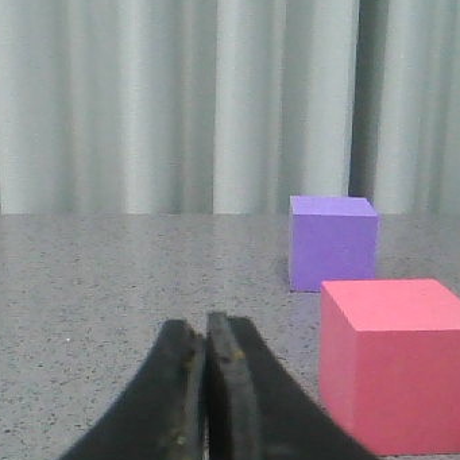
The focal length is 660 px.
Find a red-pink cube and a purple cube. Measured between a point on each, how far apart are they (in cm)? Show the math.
Red-pink cube: pixel (405, 350), depth: about 28.5 cm
Purple cube: pixel (335, 228), depth: about 47.7 cm
Difference in the image plane: about 4.8 cm
Depth difference = 47.7 - 28.5 = 19.2 cm
Total distance = sqrt(difference in the image plane^2 + depth difference^2) = sqrt(4.8^2 + 19.2^2) = 19.8 cm
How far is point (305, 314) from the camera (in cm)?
45.0
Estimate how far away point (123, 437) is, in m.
0.073
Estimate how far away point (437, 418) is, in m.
0.294
